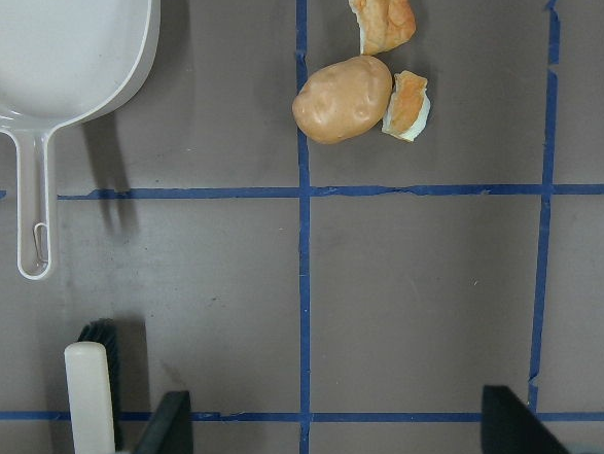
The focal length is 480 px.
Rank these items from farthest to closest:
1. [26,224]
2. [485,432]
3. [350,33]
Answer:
1. [350,33]
2. [26,224]
3. [485,432]

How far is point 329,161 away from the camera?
471 mm

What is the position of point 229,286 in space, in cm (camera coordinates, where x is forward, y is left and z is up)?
(49.0, 7.4, -6.1)

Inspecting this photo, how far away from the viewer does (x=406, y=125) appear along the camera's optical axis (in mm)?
430

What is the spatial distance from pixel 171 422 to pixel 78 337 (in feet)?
1.413

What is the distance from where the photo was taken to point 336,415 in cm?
50.8

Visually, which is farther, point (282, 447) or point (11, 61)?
point (282, 447)

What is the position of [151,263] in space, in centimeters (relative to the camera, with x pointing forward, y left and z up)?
(48.8, 15.4, -3.7)

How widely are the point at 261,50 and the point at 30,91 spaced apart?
231 mm

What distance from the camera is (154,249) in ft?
1.595

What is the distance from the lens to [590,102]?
45.9cm

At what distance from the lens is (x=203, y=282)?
0.490 metres

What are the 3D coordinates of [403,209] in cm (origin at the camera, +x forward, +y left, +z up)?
(47.6, -10.1, 1.7)

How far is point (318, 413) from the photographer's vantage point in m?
0.508

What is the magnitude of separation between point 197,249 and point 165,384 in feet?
0.493

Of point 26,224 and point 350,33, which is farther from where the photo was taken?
point 350,33

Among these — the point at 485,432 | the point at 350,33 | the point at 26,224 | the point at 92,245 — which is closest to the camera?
the point at 485,432

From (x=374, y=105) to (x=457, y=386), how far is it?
30.2cm

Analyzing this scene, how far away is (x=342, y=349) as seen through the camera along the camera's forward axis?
1.631 ft

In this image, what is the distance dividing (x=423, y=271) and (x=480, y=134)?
0.474ft

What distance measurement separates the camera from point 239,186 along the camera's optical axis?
0.476m
